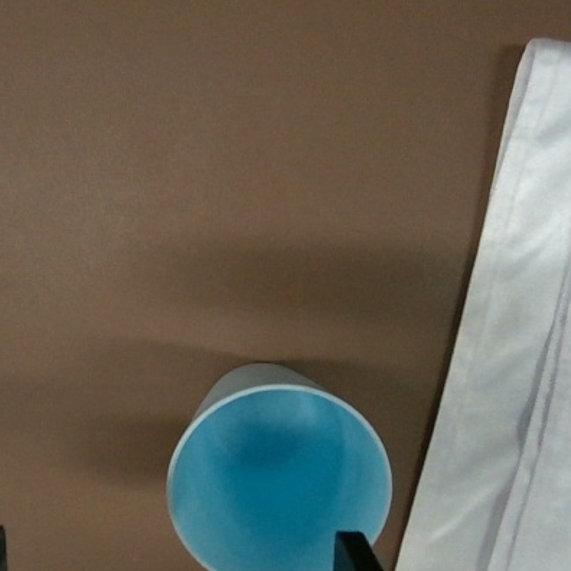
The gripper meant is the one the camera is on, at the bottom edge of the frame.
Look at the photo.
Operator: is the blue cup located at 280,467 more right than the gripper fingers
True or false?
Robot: True
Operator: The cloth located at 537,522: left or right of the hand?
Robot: Right
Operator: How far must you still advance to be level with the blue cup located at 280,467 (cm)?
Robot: 10.8cm
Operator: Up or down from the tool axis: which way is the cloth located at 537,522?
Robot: Down
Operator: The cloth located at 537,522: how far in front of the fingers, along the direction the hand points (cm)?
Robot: 11.0cm
